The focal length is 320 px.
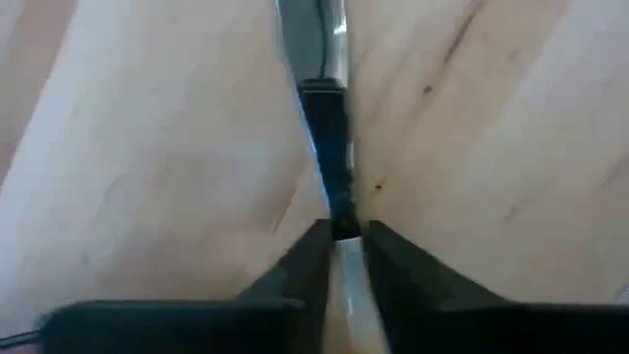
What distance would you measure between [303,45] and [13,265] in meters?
0.116

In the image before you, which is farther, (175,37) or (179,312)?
(175,37)

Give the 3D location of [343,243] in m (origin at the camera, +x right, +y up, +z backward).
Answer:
(0.008, -0.019, -0.098)

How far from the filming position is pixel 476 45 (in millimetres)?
88

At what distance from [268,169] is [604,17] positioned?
0.334 ft

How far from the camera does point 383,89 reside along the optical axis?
0.297ft

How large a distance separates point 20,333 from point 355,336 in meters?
0.114

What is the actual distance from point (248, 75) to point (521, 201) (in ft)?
0.295

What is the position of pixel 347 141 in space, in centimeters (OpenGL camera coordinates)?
(0.9, 1.1, -9.1)

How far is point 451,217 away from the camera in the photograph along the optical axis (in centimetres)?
9.8

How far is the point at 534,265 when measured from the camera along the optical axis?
10.1 cm

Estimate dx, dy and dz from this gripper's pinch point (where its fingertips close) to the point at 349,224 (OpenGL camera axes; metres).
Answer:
(0.000, 0.006, 0.013)

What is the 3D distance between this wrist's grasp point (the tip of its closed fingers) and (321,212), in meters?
0.017

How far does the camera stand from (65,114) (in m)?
0.093

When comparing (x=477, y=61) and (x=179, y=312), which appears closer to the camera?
(x=179, y=312)

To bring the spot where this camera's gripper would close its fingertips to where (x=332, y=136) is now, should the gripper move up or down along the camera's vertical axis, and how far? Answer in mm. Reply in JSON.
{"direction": "up", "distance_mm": 32}

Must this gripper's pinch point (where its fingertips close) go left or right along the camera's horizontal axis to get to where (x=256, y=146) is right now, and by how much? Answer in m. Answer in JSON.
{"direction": "left", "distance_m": 0.028}

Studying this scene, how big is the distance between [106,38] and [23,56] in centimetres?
2.5

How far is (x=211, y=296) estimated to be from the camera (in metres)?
0.104

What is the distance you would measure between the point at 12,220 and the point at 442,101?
13.7 cm

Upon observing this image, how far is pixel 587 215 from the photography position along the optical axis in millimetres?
97

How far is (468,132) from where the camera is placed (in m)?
0.093

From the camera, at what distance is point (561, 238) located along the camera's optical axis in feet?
0.324

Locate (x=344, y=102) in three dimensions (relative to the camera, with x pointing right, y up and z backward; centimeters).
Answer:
(0.8, 2.2, -9.0)
